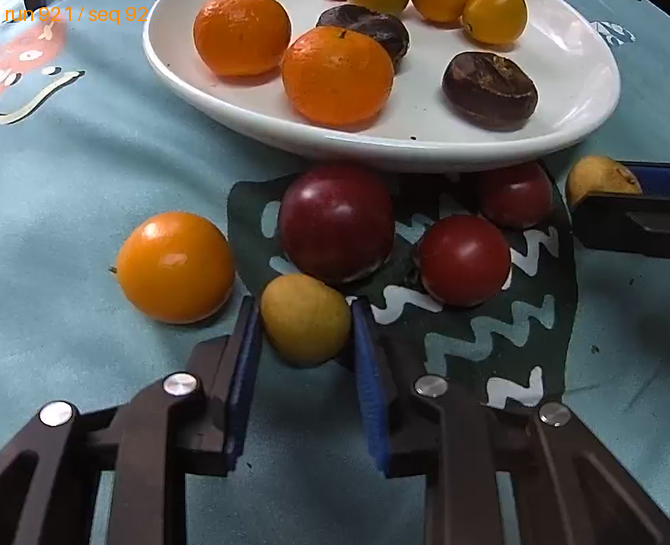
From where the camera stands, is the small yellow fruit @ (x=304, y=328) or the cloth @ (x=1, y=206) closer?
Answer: The small yellow fruit
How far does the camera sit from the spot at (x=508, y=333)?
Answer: 5.3 inches
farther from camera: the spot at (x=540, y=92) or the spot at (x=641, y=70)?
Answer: The spot at (x=641, y=70)
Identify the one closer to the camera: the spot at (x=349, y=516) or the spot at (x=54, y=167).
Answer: The spot at (x=349, y=516)
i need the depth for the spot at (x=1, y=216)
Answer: 5.6 inches
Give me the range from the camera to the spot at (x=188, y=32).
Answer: 7.2 inches
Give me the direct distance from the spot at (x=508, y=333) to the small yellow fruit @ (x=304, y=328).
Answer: 2.8 inches
